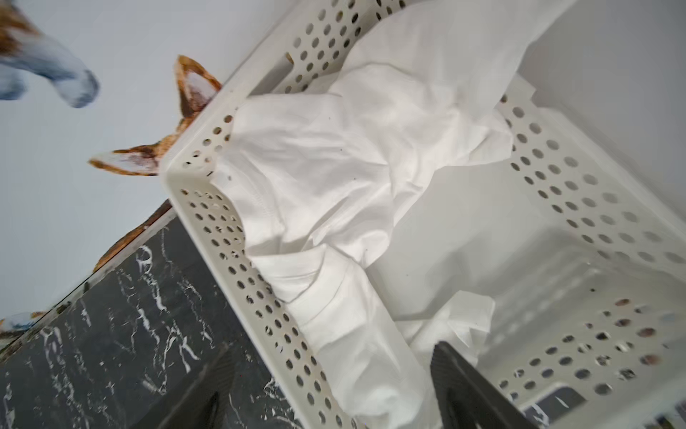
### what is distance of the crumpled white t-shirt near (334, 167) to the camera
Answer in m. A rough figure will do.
0.22 m

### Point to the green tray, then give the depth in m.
green tray not found

